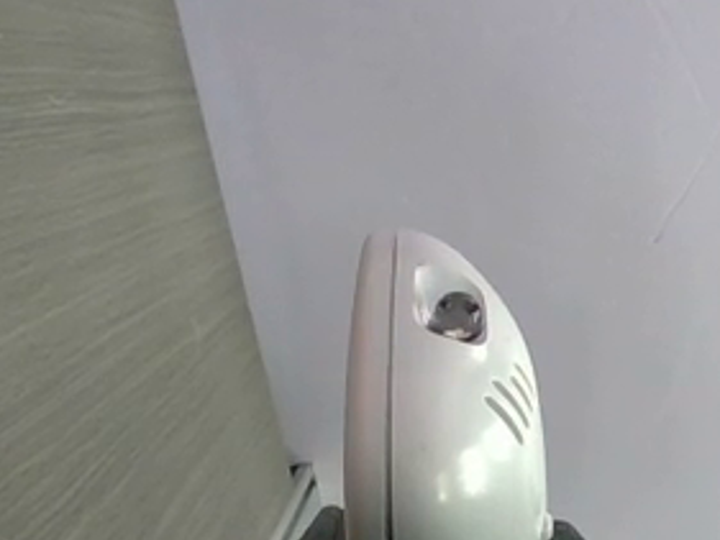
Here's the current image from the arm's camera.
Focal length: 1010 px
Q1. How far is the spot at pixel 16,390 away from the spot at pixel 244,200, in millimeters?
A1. roughly 387 mm

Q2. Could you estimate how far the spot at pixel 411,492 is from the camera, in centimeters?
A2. It's about 8.6 cm away.

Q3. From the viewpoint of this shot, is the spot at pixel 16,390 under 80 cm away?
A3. Yes.

